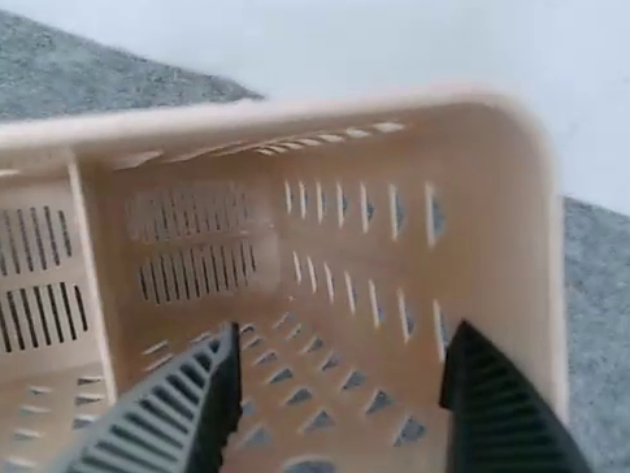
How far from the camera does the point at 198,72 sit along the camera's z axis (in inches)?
11.23

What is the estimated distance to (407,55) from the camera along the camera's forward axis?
0.948 feet

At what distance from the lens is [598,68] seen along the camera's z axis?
0.923 ft

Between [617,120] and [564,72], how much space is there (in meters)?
0.034

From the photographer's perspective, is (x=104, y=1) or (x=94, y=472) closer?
(x=94, y=472)

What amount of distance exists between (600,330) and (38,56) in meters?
0.278

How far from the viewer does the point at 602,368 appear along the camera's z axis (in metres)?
0.236

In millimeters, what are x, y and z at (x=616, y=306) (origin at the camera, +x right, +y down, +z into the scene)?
(126, 29, 247)

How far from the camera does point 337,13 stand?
283 mm

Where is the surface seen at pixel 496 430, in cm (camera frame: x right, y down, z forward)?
(3.0, 3.2, 9.6)

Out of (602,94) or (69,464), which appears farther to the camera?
(602,94)

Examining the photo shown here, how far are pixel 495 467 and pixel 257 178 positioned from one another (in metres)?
0.190

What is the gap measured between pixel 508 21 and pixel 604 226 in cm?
10.4

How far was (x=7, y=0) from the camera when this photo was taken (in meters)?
0.274

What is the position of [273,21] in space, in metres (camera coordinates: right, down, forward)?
(-0.020, -0.102, 0.284)

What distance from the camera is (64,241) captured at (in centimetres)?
24.5

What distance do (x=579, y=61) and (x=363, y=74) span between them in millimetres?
101

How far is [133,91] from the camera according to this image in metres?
0.279

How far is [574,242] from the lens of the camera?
0.837ft

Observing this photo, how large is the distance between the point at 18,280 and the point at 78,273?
23 millimetres

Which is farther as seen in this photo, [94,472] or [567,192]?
[567,192]
